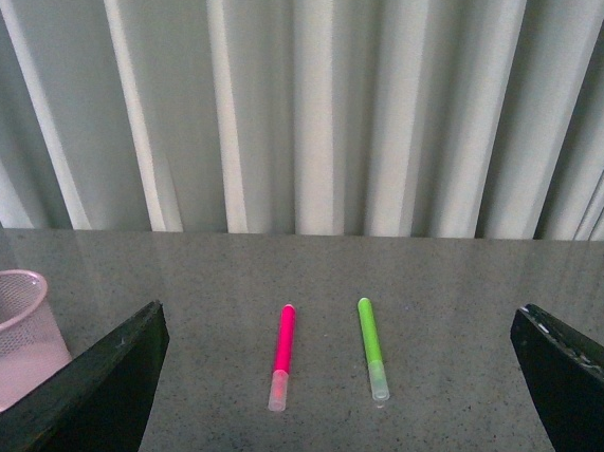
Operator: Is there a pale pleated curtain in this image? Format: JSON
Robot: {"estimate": true}
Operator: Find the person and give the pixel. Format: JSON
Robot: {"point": null}
